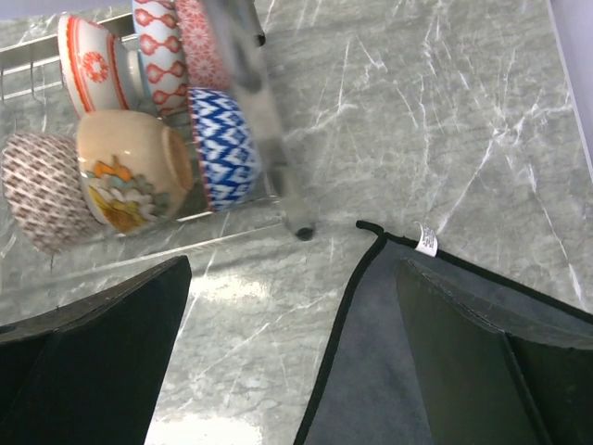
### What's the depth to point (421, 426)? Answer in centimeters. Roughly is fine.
33 cm

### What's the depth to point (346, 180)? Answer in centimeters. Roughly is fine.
40 cm

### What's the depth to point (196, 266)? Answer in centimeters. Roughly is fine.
40 cm

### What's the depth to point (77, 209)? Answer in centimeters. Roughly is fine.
28 cm

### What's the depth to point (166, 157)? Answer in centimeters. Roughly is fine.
29 cm

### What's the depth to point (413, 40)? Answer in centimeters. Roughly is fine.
44 cm

